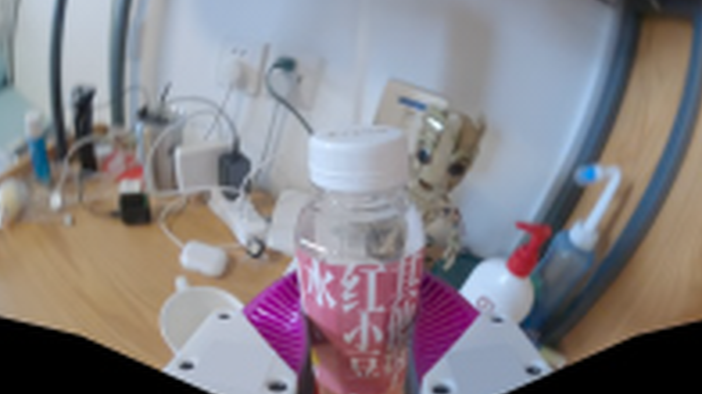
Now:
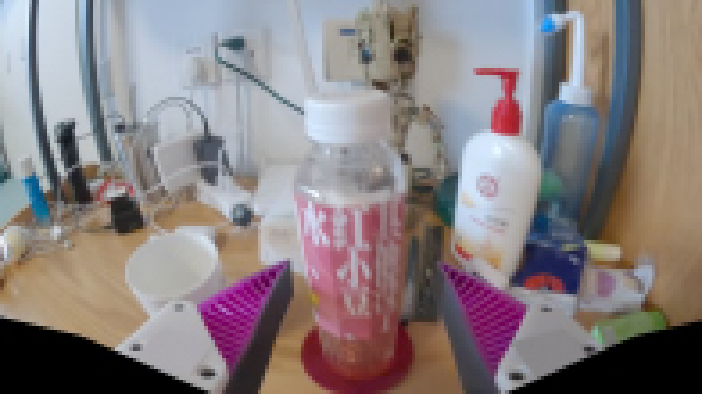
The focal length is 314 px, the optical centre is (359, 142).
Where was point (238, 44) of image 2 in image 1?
[289, 66]
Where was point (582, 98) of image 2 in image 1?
[587, 243]
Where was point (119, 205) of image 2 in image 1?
[131, 201]
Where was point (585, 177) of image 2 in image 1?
[562, 300]
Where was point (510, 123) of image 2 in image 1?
[525, 267]
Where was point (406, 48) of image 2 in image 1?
[463, 164]
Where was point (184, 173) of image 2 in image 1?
[203, 187]
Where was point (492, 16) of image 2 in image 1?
[539, 120]
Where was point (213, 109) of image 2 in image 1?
[243, 116]
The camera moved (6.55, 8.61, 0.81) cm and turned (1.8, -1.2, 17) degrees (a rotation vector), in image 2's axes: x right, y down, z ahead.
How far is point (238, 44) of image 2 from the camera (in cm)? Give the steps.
Same point in image 1: (289, 66)
Lens distortion: too large to triangulate
Estimated depth: about 43.6 cm
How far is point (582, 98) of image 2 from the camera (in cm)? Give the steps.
Same point in image 1: (587, 243)
Lens distortion: too large to triangulate
Estimated depth: about 26.2 cm
